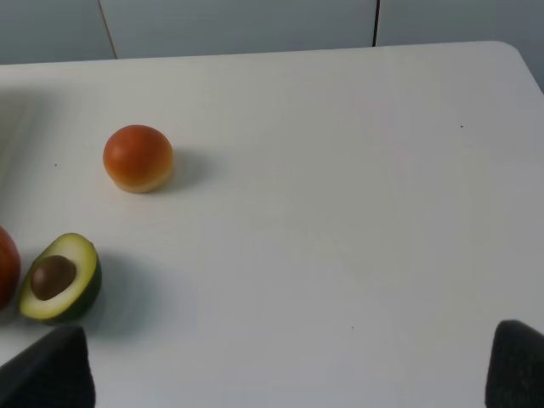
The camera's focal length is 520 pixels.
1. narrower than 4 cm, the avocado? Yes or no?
No
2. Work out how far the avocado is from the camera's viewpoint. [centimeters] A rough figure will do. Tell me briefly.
Close to 39 cm.
